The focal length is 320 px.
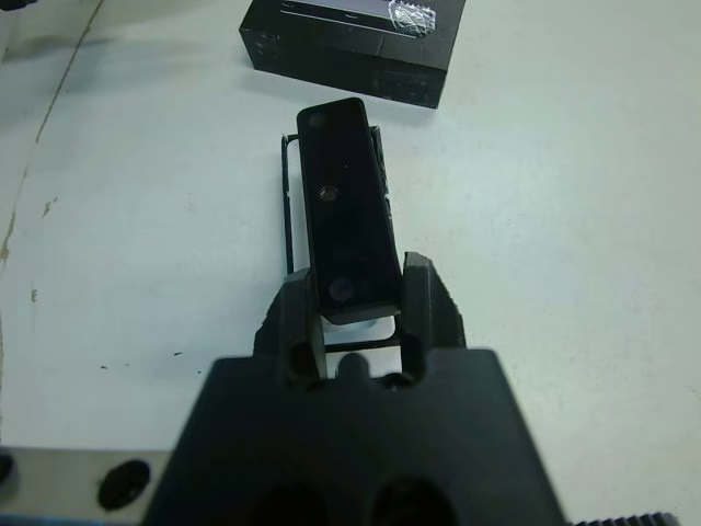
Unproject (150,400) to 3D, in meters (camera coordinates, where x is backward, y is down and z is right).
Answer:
(-0.157, 0.058, -0.103)

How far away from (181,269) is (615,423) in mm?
229

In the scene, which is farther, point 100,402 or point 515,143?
point 515,143

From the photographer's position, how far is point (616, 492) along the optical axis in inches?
5.73

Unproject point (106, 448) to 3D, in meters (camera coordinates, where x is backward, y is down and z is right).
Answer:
(-0.152, 0.080, -0.121)

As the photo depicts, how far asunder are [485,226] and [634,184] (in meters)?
0.089

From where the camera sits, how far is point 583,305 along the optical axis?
0.165m

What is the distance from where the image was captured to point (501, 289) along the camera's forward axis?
16.8cm

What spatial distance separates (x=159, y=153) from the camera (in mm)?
188

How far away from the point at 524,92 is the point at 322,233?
0.547 feet

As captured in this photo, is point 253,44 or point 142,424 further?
point 253,44

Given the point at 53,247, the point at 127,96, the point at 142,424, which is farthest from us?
the point at 127,96

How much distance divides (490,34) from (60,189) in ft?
0.905

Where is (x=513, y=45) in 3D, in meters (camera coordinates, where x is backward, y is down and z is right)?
(-0.203, -0.149, 0.095)

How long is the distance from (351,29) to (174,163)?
124mm

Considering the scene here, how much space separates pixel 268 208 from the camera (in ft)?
0.589

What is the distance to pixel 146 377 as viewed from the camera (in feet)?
0.525

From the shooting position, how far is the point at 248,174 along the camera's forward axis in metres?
0.184

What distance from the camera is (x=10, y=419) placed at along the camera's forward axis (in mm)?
155

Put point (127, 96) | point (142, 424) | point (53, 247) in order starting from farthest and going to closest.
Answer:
point (127, 96)
point (53, 247)
point (142, 424)

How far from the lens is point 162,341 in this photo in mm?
164

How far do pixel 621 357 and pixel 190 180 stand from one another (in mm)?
246
